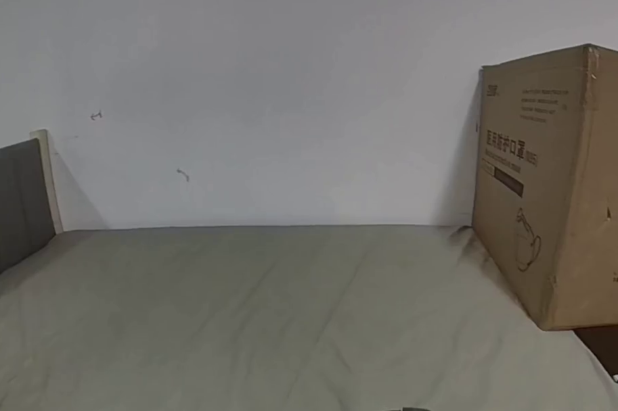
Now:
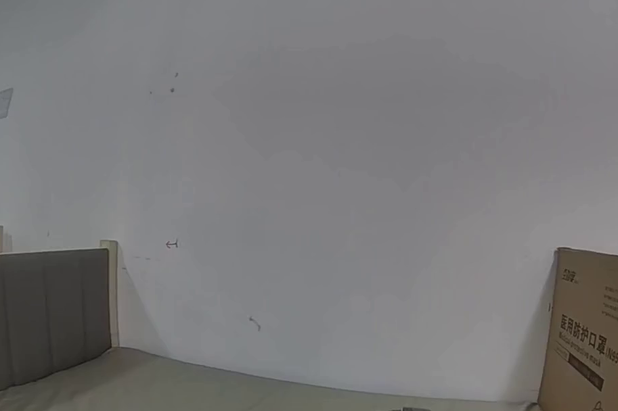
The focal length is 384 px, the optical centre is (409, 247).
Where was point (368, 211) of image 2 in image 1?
[281, 42]
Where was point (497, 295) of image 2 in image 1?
[420, 115]
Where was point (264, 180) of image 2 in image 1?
[176, 30]
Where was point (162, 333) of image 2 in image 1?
[99, 207]
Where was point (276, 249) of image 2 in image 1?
[194, 95]
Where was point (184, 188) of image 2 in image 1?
[101, 58]
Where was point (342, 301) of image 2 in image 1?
[263, 136]
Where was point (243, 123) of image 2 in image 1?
out of view
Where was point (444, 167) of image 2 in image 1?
out of view
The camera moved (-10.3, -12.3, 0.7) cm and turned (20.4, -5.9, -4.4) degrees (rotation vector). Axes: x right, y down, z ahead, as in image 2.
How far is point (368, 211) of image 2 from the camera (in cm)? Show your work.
Same point in image 1: (281, 42)
Lens distortion: too large to triangulate
Depth ≈ 113.4 cm
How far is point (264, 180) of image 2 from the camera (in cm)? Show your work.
Same point in image 1: (176, 30)
Lens distortion: too large to triangulate
Depth ≈ 113.4 cm
